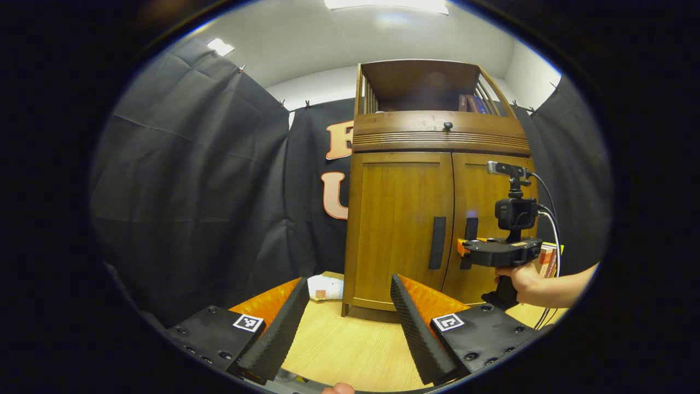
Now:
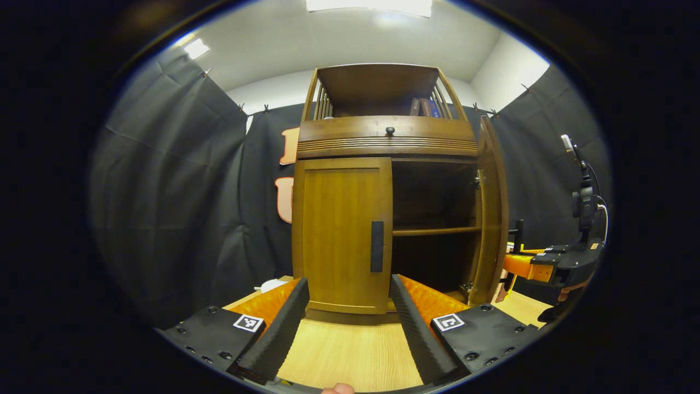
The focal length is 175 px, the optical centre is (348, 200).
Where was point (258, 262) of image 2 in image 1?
[299, 257]
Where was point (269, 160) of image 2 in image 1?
[315, 155]
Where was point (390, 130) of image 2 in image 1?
[448, 125]
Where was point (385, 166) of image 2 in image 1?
[445, 161]
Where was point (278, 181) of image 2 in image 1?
[324, 176]
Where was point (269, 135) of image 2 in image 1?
[313, 130]
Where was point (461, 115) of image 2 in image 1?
[509, 112]
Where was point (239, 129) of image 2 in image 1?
[282, 125]
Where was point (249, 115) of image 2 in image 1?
[291, 111]
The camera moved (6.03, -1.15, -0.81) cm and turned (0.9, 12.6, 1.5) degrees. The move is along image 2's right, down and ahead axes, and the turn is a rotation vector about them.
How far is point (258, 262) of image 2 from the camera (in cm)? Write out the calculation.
Match in image 1: (299, 257)
Lens distortion: too large to triangulate
Estimated depth ≈ 101.7 cm
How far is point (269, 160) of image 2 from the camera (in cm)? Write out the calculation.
Match in image 1: (315, 155)
Lens distortion: too large to triangulate
Estimated depth ≈ 110.1 cm
